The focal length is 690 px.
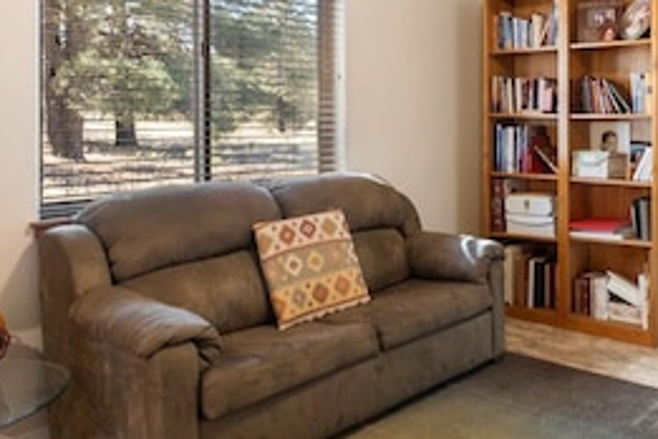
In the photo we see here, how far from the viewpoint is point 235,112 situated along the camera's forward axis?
11.7 ft

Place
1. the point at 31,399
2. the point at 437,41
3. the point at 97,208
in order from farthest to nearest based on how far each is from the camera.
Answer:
the point at 437,41
the point at 97,208
the point at 31,399

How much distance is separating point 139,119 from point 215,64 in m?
0.44

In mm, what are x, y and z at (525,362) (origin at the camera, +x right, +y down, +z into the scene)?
(999, 713, 3470)

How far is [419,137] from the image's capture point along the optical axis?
4.25 meters

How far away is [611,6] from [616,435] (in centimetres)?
232

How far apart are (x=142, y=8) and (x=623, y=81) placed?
8.36ft

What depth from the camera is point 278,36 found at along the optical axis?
12.0 feet

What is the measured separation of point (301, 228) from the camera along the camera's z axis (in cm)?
317

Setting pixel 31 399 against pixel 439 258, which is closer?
pixel 31 399

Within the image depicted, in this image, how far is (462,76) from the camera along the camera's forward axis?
444cm

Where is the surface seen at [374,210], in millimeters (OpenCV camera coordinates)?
(252, -55, 3597)

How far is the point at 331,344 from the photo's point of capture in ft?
8.89

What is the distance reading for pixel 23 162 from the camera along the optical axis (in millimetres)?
2970

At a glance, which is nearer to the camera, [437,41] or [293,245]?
[293,245]

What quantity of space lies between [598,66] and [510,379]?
1910 mm

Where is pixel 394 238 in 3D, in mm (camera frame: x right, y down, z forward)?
(356, 87, 3608)

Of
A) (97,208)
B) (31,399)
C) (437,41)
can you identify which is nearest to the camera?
(31,399)

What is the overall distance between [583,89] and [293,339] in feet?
7.32

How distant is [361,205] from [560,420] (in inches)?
55.0

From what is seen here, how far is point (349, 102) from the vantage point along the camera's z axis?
12.8 ft

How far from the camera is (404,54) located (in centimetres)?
410

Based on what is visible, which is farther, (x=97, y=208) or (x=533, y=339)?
(x=533, y=339)
